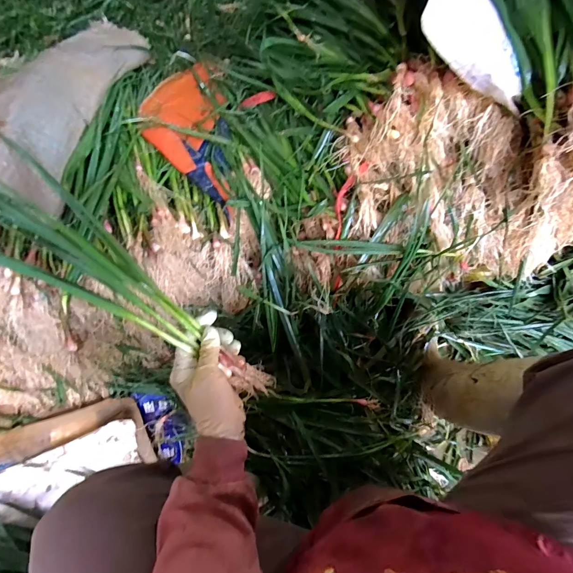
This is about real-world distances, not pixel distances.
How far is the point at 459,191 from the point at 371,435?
42.5cm

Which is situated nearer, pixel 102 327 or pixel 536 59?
pixel 536 59

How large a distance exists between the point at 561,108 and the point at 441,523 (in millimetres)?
506

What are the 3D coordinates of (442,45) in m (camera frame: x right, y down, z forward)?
(0.182, -0.280, 0.401)

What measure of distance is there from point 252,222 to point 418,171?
280 mm

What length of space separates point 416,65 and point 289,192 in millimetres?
262

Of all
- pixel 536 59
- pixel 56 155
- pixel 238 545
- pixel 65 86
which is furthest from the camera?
pixel 65 86

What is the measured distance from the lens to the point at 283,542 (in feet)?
1.332

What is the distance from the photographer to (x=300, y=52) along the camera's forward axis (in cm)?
59.7

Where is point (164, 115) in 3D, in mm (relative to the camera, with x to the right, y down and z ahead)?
(-208, -293, 604)

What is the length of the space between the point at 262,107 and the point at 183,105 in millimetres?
143

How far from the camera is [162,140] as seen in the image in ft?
1.865

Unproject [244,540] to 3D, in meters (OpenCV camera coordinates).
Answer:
(-0.040, 0.247, 0.336)

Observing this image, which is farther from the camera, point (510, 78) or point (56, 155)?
point (56, 155)

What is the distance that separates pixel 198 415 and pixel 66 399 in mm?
562

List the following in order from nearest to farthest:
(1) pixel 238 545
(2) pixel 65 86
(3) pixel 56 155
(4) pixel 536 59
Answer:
1. (1) pixel 238 545
2. (4) pixel 536 59
3. (3) pixel 56 155
4. (2) pixel 65 86

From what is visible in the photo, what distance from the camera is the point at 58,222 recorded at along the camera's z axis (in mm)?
476

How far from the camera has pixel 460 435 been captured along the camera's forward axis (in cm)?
71.8

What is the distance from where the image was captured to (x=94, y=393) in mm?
768

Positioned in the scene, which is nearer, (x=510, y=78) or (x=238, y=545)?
(x=238, y=545)

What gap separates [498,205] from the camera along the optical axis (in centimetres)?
55.4

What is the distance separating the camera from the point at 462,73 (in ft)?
1.396

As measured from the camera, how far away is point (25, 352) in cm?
66.6
